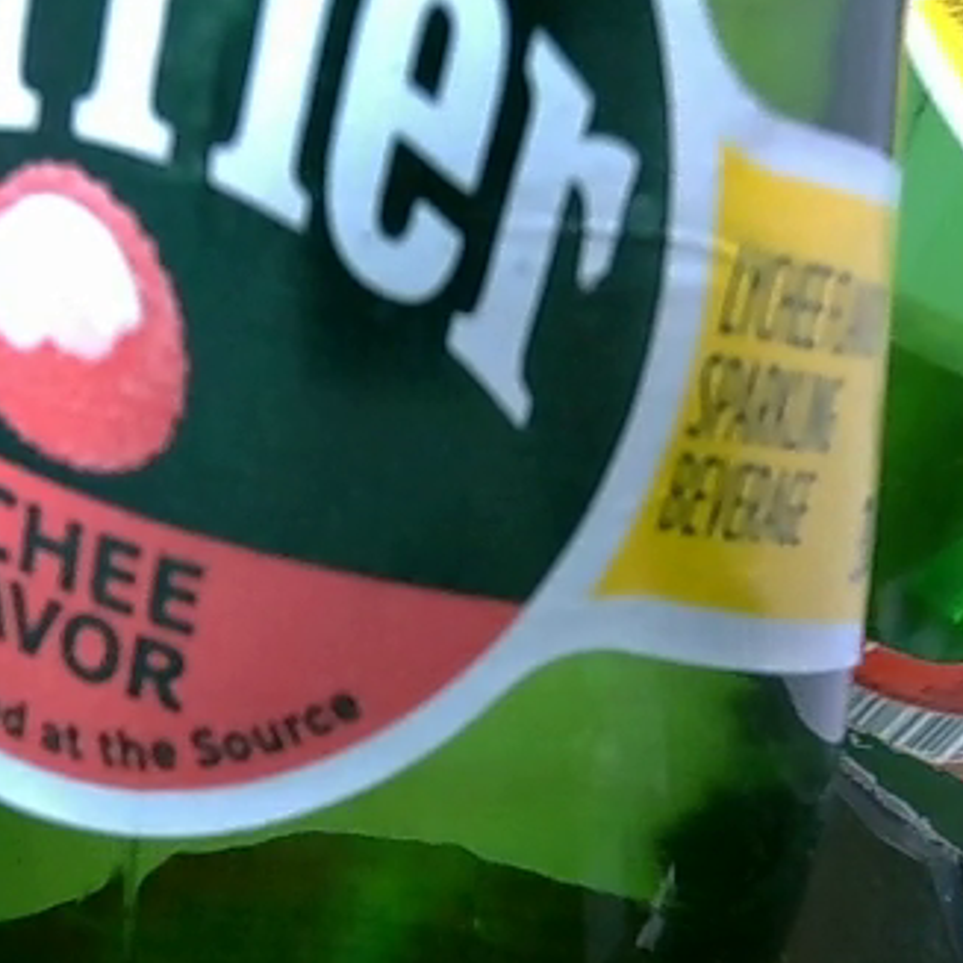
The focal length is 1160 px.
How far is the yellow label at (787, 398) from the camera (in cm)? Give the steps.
Physical span ≈ 2.5 cm
Edge pixels: (727, 611), (846, 194)
Apparent span = √((846 - 727)² + (611 - 194)²) = 434 px
Distance = focal length × physical span / apparent span = 1160 × 2.5 / 434 = 6.7 cm
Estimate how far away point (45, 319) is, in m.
0.06
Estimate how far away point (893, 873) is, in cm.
8.6
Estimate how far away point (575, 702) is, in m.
0.07
